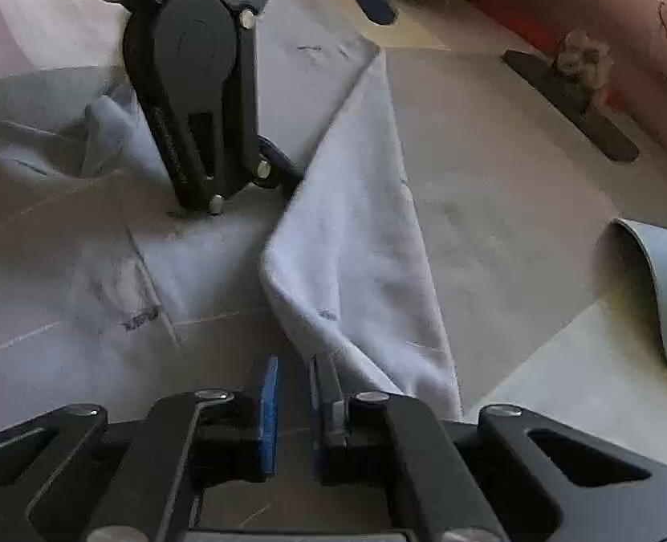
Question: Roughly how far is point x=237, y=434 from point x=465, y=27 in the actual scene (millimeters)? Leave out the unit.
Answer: 561

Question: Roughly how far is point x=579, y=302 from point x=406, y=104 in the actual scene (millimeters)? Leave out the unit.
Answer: 168

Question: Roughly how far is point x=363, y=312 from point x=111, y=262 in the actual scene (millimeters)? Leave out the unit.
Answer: 99

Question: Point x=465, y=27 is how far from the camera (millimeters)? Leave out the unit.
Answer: 563

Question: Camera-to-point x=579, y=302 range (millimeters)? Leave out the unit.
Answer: 327

